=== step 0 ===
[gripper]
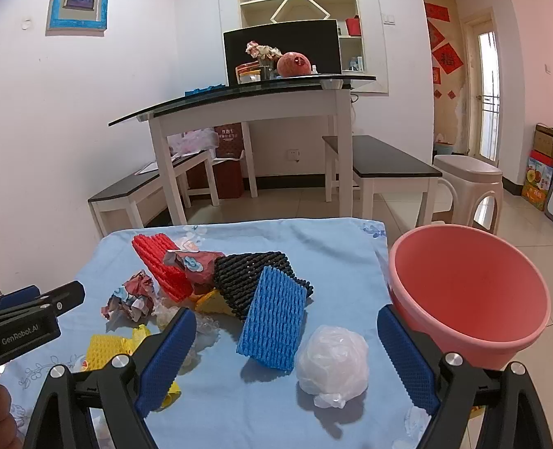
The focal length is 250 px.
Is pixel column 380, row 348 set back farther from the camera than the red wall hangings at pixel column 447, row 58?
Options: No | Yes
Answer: No
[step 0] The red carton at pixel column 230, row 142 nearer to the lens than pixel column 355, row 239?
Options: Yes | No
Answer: No
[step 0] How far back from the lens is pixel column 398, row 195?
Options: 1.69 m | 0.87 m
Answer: 1.69 m
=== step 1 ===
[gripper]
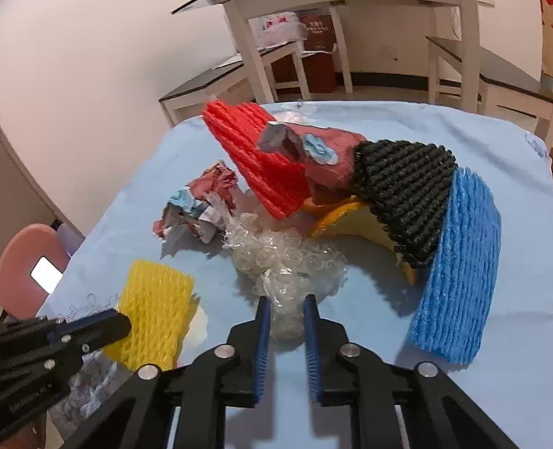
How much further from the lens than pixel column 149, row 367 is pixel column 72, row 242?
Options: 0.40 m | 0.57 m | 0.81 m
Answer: 0.40 m
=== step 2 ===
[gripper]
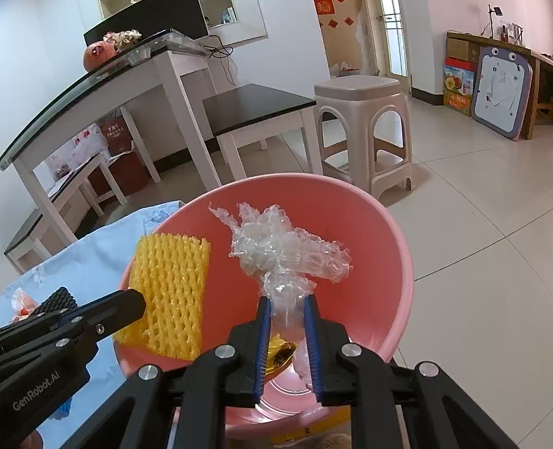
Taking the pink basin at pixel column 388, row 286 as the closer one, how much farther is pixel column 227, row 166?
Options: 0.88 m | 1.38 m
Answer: 1.38 m
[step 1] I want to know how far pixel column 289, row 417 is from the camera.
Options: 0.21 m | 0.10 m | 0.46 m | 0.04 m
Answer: 0.10 m
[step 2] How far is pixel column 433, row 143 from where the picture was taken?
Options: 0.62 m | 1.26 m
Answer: 1.26 m
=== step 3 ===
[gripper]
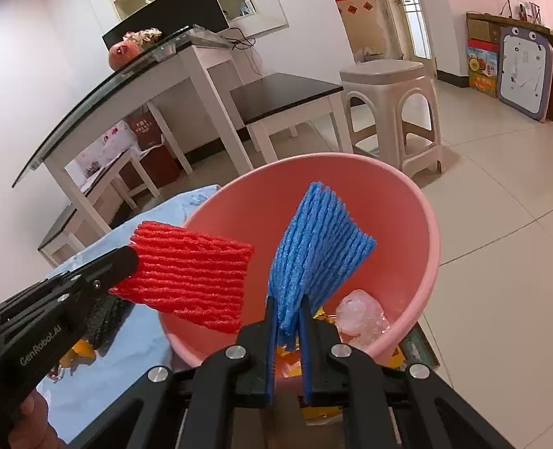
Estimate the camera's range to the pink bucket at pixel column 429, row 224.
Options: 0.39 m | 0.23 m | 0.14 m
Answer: 0.14 m
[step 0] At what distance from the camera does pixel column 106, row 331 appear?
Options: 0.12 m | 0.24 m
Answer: 0.24 m
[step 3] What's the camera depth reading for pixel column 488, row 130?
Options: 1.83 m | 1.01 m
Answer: 1.01 m
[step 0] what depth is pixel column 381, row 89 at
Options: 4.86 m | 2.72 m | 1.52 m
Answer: 1.52 m
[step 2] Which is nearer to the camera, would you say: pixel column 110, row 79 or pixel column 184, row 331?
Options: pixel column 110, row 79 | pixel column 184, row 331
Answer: pixel column 184, row 331
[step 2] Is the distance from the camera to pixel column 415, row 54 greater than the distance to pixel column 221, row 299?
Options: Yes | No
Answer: Yes
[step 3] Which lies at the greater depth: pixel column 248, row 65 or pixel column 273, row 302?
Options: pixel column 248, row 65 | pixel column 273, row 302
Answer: pixel column 248, row 65
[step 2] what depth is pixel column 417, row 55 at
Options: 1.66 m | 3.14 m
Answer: 1.66 m
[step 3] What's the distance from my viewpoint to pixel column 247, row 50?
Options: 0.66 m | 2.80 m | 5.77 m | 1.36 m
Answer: 1.36 m
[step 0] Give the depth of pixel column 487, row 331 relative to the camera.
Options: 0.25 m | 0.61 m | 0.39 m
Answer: 0.25 m
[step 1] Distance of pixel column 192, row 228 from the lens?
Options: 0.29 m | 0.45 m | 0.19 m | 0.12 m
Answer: 0.19 m
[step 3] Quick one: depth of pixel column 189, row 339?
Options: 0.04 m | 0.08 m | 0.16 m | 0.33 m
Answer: 0.16 m
